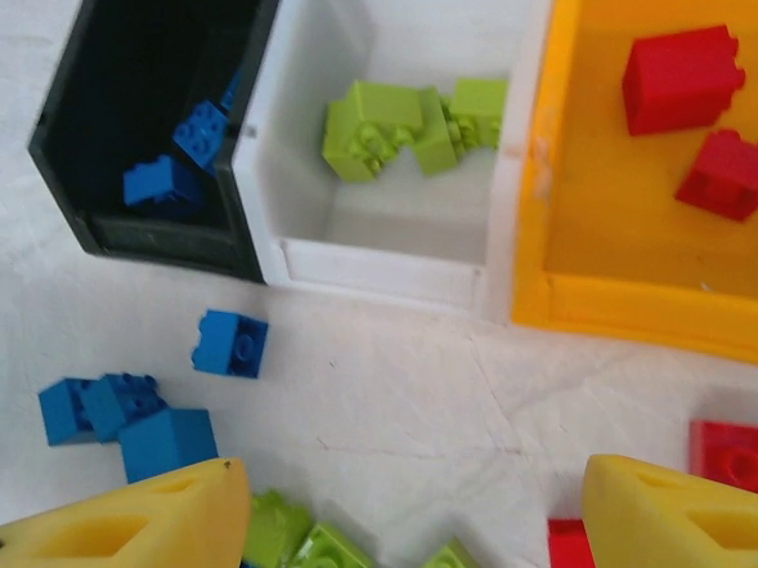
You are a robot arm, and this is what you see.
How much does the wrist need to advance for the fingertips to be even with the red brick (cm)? 7.8
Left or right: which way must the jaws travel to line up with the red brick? right
